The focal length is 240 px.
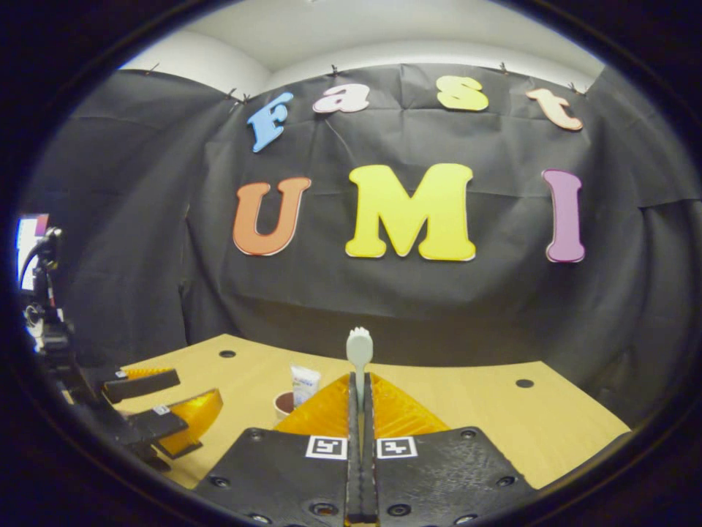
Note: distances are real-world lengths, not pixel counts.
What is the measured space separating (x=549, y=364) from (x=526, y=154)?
2.536 feet

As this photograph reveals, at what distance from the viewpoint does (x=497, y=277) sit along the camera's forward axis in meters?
0.526

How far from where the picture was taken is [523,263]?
0.497m

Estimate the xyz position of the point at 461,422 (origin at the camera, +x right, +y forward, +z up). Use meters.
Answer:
(0.216, 0.327, -0.362)

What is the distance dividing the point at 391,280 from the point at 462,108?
738mm

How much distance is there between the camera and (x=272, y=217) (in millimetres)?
759

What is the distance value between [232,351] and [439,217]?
2.608 ft

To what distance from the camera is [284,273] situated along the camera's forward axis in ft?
2.365

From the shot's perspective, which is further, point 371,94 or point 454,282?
point 371,94

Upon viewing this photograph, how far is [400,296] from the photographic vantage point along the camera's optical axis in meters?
0.617

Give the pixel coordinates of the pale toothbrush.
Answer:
(359, 350)

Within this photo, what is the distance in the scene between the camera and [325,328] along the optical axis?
2.253 ft

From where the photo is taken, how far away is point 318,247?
70.3cm

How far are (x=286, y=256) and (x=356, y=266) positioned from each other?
0.764 ft

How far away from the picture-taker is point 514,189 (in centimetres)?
51.0

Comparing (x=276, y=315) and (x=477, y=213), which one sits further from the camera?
(x=276, y=315)

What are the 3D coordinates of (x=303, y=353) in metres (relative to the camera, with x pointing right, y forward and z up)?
(-0.160, 0.719, -0.337)

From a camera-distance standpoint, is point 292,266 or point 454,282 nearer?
point 454,282
